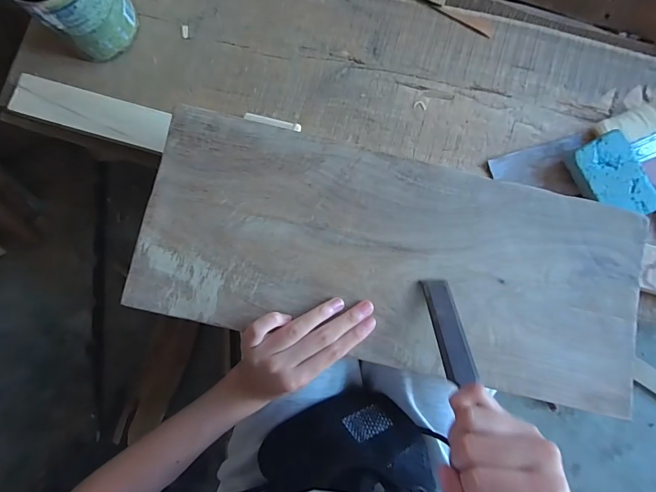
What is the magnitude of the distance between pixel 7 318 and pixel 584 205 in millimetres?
1028

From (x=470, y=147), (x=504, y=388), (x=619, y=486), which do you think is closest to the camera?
(x=504, y=388)

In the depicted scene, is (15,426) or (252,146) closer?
(252,146)

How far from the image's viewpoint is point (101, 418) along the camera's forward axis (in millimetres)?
724

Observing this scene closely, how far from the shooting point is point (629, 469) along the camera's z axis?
0.73m

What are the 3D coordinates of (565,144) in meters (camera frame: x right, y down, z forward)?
(0.286, -0.123, 0.476)

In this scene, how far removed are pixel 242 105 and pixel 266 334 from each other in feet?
1.01

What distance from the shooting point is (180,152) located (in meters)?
0.36

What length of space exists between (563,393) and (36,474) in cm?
92.9

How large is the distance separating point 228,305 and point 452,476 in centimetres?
21.7

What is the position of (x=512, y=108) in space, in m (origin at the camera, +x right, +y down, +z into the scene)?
(0.228, -0.170, 0.486)

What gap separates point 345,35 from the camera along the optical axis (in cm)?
49.6

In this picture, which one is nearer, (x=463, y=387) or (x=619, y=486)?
(x=463, y=387)

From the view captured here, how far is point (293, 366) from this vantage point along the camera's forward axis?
0.33m

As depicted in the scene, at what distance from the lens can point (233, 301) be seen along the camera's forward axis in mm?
346

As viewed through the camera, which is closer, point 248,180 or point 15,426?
point 248,180

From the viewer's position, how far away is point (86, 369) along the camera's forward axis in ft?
2.45

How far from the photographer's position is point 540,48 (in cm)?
49.1

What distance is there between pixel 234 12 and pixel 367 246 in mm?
370

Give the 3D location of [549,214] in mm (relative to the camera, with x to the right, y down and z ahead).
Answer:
(217, -31, 387)

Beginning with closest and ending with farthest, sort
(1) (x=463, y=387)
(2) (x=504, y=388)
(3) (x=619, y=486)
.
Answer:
(1) (x=463, y=387) → (2) (x=504, y=388) → (3) (x=619, y=486)

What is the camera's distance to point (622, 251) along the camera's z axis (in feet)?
1.27

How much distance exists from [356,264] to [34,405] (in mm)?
808
